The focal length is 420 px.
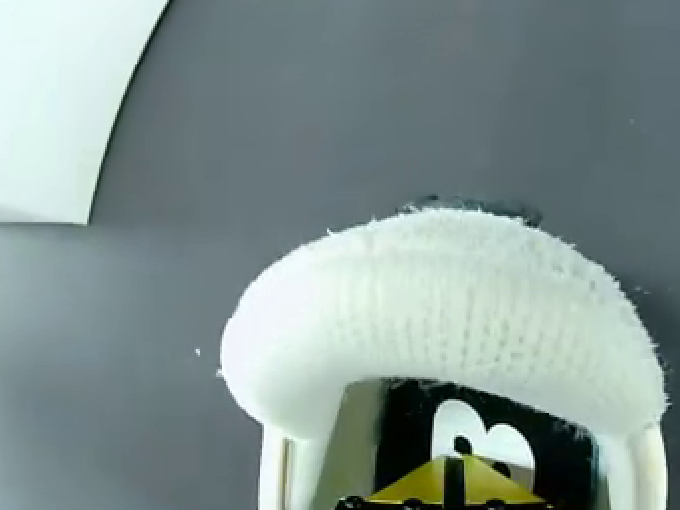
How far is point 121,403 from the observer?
18.9cm

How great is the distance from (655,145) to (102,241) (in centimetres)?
26.6

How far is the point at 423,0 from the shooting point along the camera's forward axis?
0.545 feet

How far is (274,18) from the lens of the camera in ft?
0.63

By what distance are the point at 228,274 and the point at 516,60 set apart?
0.475 ft

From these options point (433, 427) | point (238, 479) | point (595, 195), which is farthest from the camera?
point (238, 479)

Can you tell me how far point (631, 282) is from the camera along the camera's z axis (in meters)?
0.12

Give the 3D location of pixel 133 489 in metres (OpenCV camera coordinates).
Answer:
(-0.120, 0.115, 0.181)

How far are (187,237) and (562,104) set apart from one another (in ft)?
0.54

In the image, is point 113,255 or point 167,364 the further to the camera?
point 113,255

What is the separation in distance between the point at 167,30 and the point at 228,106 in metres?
0.10

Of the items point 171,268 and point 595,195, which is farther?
point 171,268

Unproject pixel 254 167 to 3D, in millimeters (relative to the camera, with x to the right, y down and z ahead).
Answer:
(-38, -37, 177)

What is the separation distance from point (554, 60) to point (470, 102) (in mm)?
40

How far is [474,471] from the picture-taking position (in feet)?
0.28

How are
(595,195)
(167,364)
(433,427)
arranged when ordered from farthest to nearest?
(167,364), (595,195), (433,427)

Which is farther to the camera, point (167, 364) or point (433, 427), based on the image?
point (167, 364)

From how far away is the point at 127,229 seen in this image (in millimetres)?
201

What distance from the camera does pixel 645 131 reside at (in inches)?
4.88

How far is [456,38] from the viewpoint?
157mm

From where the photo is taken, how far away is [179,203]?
190 mm

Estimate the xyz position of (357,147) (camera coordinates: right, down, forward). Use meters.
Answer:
(0.006, -0.042, 0.161)

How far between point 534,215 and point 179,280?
5.91 inches
